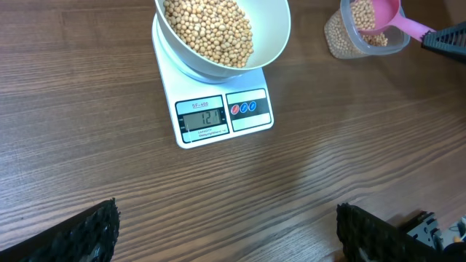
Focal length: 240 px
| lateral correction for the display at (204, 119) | left |
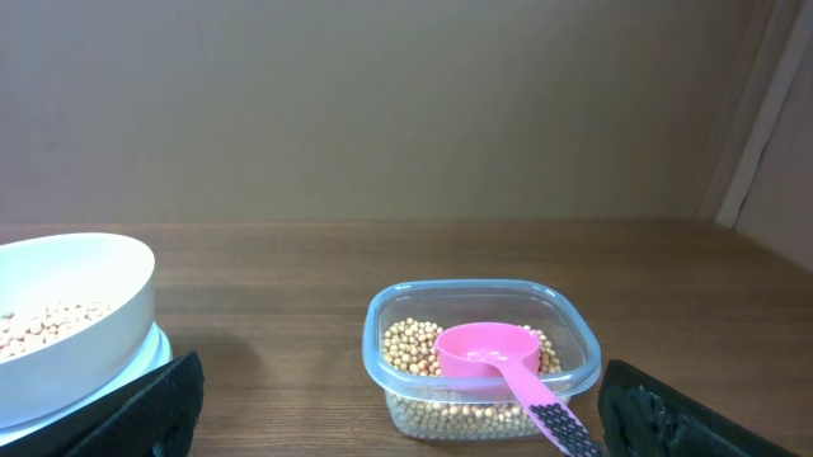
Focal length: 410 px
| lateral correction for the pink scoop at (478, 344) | right |
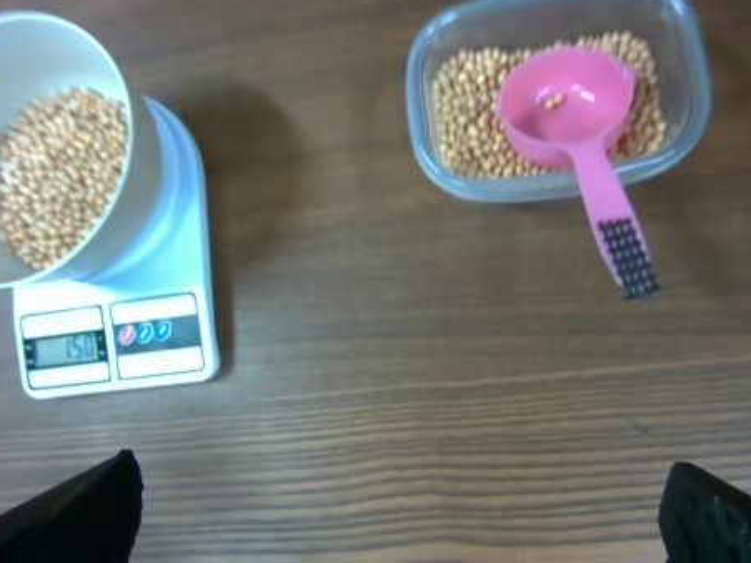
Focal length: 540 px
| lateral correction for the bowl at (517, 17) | right |
